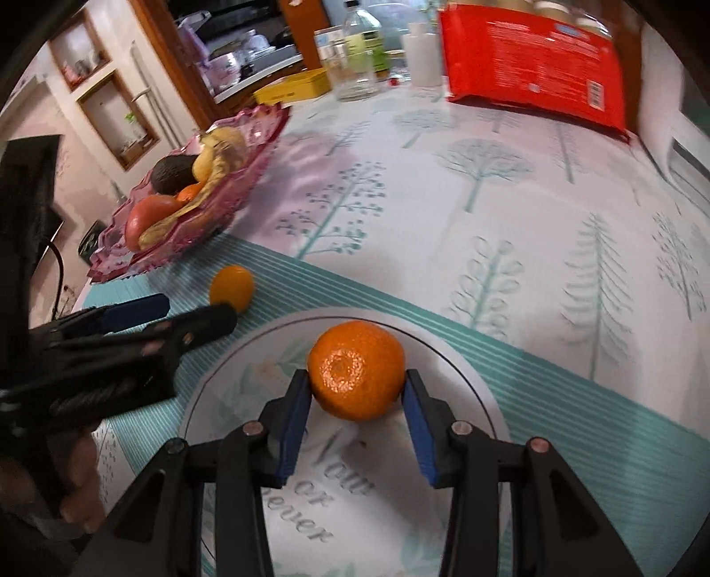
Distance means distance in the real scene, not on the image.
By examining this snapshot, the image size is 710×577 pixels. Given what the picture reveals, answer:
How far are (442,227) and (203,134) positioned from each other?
0.256 m

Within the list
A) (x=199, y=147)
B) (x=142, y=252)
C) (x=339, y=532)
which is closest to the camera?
(x=339, y=532)

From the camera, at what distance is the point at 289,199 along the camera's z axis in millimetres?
238

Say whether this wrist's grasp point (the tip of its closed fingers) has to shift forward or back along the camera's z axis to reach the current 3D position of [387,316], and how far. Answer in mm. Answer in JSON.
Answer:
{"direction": "forward", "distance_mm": 26}

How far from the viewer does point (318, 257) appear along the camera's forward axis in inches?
7.50

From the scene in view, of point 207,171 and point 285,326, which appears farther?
point 207,171

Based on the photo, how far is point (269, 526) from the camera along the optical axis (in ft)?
0.353

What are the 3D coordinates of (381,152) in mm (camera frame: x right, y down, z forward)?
(26, -156, 245)

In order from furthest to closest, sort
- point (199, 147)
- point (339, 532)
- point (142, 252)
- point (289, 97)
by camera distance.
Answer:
1. point (289, 97)
2. point (199, 147)
3. point (142, 252)
4. point (339, 532)

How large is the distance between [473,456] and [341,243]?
0.533 ft

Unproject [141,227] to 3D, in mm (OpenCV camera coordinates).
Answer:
(-193, -70, 180)

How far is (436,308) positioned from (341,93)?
0.419 meters

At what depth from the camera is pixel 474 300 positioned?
0.147m

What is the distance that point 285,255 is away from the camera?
0.656ft

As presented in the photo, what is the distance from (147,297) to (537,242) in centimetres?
28.1

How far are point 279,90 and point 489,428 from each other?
0.656 metres

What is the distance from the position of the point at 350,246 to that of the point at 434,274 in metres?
0.063

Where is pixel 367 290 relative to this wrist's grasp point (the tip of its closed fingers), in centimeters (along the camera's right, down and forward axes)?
(0.6, -4.6, 3.8)

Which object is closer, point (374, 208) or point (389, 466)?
point (389, 466)

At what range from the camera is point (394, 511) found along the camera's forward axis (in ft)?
0.336

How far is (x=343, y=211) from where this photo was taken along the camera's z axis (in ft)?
0.686

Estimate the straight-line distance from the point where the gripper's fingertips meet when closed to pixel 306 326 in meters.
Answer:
0.053

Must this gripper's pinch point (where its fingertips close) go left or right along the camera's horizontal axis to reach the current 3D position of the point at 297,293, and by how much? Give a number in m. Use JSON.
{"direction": "left", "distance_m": 0.040}

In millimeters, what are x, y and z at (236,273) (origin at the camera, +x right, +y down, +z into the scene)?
(-79, -21, 168)

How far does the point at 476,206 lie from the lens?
0.182 meters

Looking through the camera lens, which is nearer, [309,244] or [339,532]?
[339,532]

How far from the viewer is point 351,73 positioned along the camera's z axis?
32.2 cm
